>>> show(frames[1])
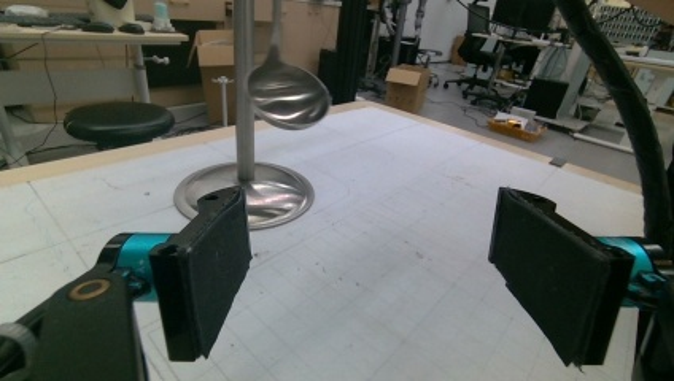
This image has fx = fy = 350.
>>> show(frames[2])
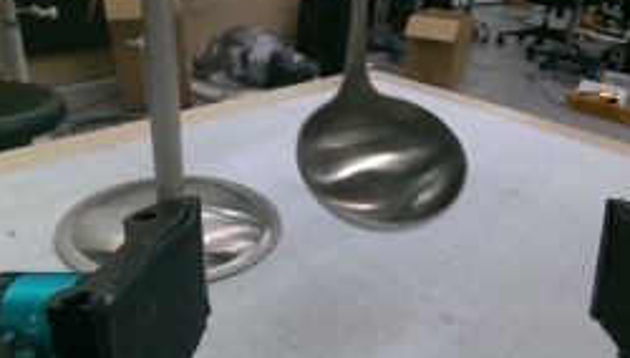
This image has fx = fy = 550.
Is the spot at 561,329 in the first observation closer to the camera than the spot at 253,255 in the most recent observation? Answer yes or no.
yes

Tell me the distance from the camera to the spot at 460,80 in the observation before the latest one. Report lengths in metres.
4.014 meters

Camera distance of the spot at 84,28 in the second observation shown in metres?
2.329 meters

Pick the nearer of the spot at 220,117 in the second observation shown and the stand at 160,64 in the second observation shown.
the stand at 160,64 in the second observation shown

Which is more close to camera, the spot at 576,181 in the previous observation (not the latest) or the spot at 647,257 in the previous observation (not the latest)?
the spot at 647,257 in the previous observation (not the latest)

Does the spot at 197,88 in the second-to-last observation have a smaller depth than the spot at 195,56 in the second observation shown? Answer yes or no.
yes

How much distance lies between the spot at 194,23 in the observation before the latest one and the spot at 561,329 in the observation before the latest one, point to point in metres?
2.809 meters

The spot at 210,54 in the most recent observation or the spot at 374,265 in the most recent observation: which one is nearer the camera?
the spot at 374,265 in the most recent observation

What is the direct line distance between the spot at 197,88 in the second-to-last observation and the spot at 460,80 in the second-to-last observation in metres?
2.972 meters

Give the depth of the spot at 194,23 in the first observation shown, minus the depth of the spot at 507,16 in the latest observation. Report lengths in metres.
-2.217 meters

